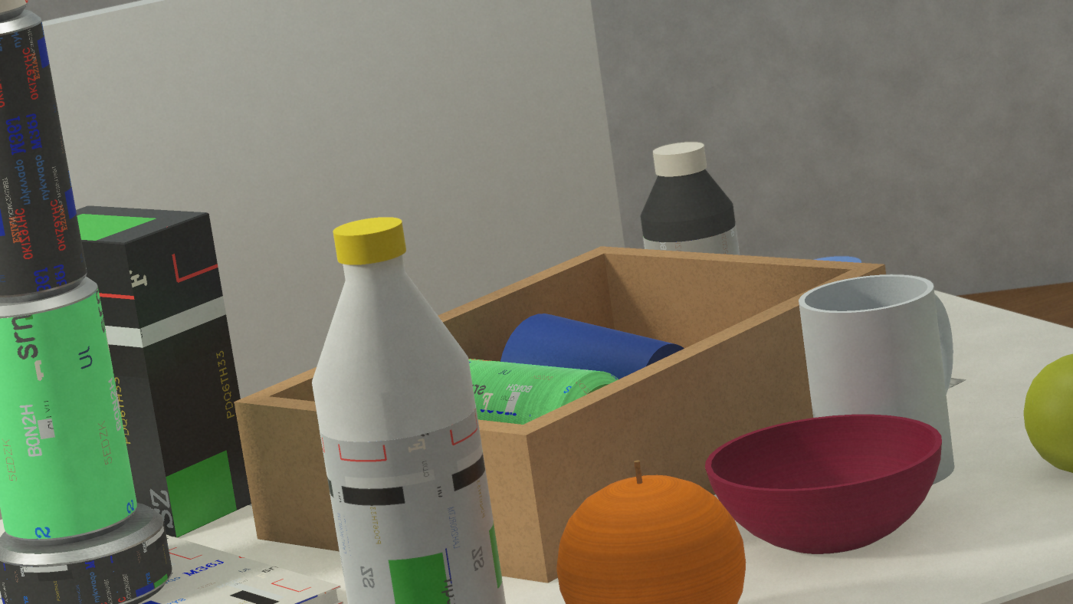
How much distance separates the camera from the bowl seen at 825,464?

1.66 meters

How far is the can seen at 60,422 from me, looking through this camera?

1.61 meters

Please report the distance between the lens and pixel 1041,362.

1.85 meters

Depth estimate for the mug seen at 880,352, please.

1.65 meters

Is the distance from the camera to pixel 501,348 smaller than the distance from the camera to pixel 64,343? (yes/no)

No

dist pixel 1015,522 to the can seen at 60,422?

0.46 meters

